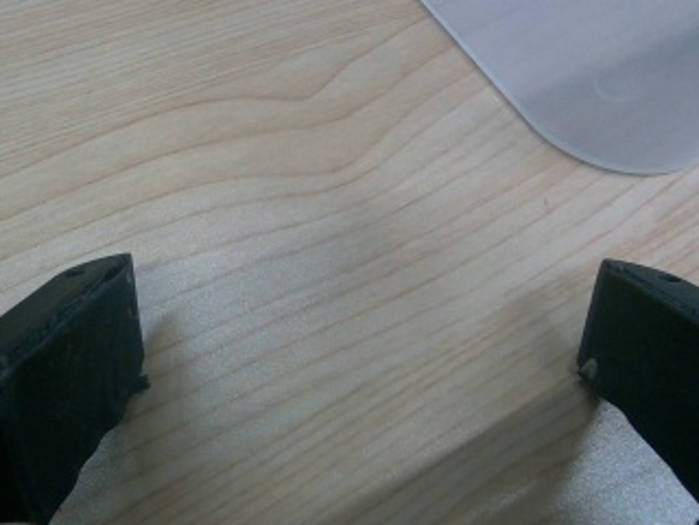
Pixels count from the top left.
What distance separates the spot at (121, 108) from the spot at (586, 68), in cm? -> 15.3 centimetres
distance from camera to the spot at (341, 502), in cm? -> 10.7 centimetres
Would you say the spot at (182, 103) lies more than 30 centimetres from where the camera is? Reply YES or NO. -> NO
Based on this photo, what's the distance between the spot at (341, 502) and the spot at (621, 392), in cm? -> 6.2 centimetres
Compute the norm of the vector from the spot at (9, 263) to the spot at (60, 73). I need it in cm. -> 6.6 centimetres
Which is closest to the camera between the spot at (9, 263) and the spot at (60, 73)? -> the spot at (9, 263)
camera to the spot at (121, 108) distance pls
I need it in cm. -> 14.1 centimetres
